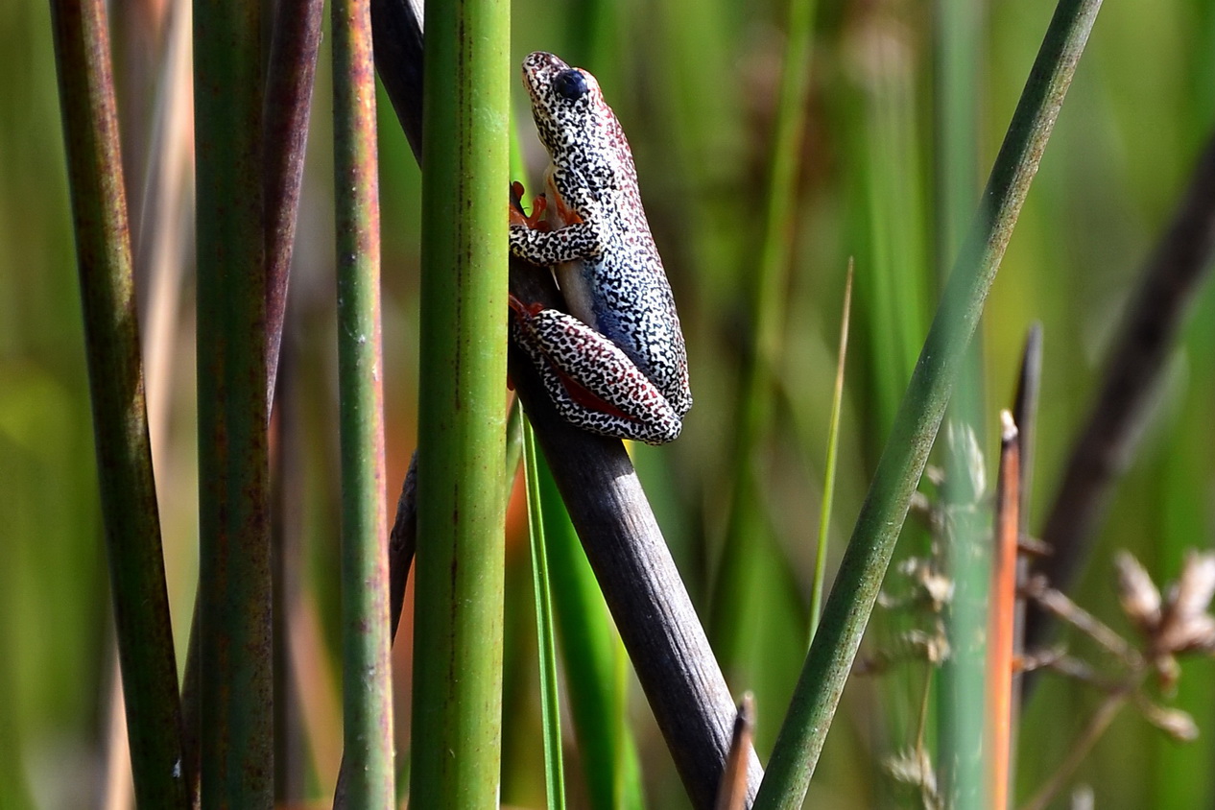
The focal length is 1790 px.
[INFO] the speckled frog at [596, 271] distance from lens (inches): 5.1
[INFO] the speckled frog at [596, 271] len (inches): 1.1
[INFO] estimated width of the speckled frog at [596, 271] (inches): 0.4
